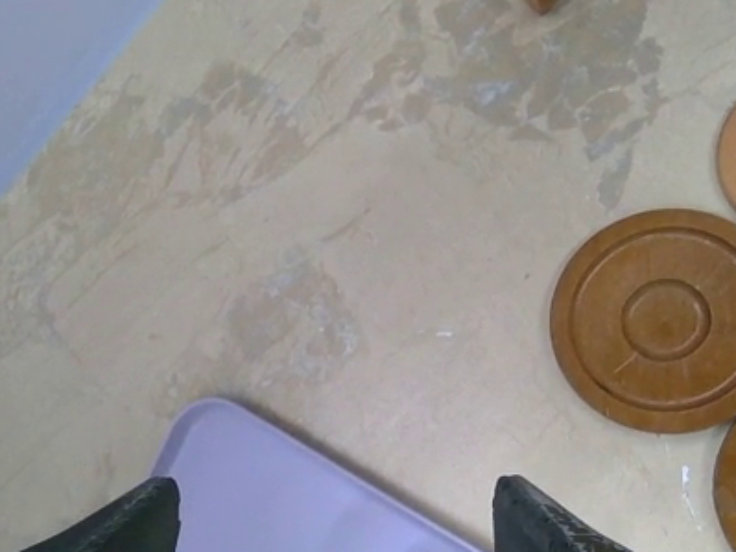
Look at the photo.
Is the lavender tray located at (288, 540) located on the left relative to the gripper in this image? Write 1 for yes and 0 for no.
Answer: 1
Along the tool's pointing axis, how far past the tip is the lavender tray located at (288, 540)? Give it in cm. Leave out the unit.
Answer: 12.5
